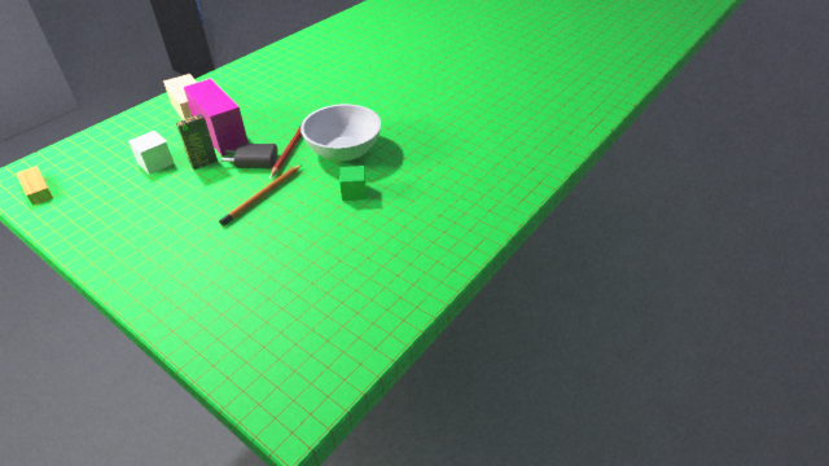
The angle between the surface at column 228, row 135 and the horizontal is 90°.
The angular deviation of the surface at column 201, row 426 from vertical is 90°.
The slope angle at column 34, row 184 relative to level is 1°.
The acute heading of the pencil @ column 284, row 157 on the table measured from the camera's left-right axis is 78°.
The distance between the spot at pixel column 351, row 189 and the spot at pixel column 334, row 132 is 13.0 centimeters.
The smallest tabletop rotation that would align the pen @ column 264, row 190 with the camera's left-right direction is 56°.
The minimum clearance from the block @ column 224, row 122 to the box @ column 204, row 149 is 0.8 centimeters.
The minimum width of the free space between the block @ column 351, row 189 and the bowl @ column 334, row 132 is 2.5 centimeters.
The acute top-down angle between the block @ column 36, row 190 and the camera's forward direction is 38°.
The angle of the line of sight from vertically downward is 47°.
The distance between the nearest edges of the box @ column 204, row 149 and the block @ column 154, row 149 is 2.3 centimeters.
